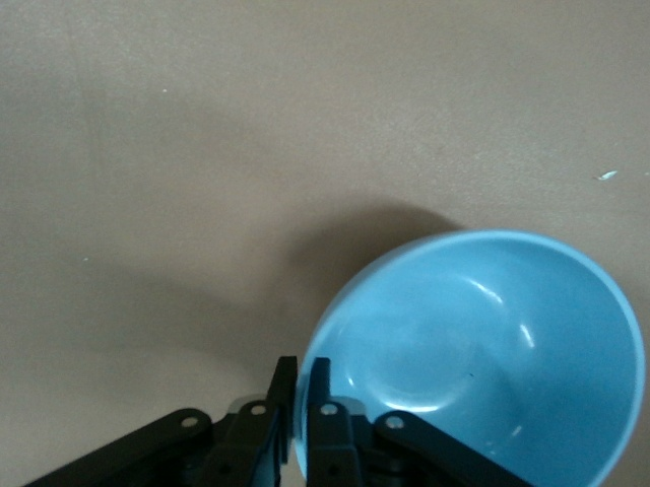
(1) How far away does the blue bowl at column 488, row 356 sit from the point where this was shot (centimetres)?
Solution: ~18.1 centimetres
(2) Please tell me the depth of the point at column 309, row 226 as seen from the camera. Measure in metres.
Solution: ~0.168 metres
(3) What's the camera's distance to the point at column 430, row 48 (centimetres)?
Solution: ~15.4 centimetres
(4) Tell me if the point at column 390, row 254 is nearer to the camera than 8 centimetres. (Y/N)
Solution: N
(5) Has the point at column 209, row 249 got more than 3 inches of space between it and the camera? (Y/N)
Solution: Y
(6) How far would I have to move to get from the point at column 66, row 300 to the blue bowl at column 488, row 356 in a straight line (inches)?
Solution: ~7.4 inches
